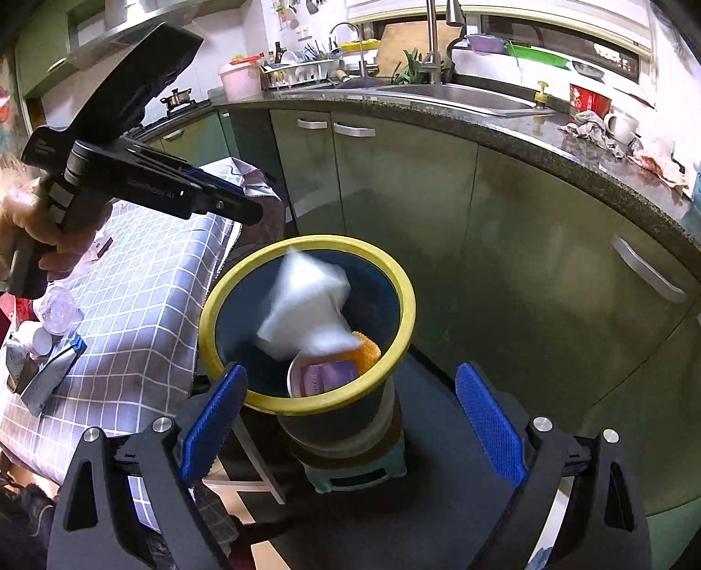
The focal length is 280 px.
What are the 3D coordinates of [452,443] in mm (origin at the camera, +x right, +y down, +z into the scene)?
(304, 467, 707)

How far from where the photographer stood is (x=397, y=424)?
0.479 metres

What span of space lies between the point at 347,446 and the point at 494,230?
0.433m

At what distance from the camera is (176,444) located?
0.061 metres

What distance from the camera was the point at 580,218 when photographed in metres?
0.273

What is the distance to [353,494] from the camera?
0.632 m

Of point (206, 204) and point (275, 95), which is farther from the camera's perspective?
point (275, 95)

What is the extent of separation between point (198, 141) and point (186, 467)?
1.882 meters

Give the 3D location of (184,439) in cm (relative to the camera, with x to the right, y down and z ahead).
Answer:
(-4.8, 4.4, 6.2)

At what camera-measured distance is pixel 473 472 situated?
629mm

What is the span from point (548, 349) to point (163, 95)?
2.539 metres

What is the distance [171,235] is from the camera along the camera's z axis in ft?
1.097

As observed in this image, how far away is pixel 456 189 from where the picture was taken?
1.442ft

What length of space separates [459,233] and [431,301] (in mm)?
227

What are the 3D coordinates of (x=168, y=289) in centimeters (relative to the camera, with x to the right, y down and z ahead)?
(-19.3, 0.3, 25.6)

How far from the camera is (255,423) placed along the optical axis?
808mm

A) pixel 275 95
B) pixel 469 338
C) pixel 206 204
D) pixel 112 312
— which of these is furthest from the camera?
pixel 275 95

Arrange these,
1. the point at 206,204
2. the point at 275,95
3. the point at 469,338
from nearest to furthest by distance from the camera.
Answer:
the point at 206,204 < the point at 469,338 < the point at 275,95

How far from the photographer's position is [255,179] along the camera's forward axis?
536 mm

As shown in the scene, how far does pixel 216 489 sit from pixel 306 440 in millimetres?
579

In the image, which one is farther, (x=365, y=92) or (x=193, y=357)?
(x=365, y=92)

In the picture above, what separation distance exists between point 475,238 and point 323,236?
272 millimetres
